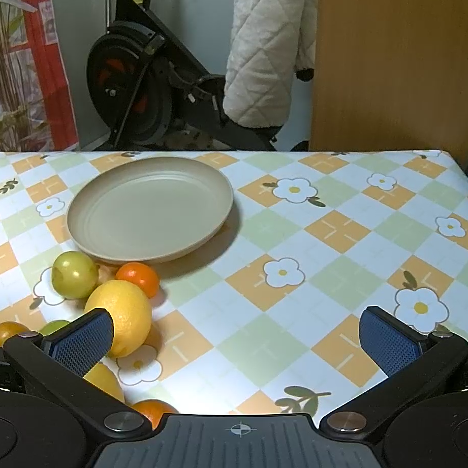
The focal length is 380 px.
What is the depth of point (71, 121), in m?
1.199
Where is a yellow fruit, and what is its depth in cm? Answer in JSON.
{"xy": [122, 298], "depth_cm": 28.6}
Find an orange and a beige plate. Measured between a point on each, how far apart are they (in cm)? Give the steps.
Orange: pixel (142, 275), depth ≈ 33.5 cm
Beige plate: pixel (150, 209), depth ≈ 44.8 cm
Offset across the image ≈ 6.6 cm
Depth offset = 44.8 - 33.5 = 11.3 cm
Straight-line distance = sqrt(offset across the image^2 + depth offset^2) = sqrt(6.6^2 + 11.3^2) = 13.1 cm
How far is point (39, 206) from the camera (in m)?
0.472
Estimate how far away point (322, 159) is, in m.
0.539
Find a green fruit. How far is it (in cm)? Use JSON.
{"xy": [74, 275], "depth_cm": 32.6}
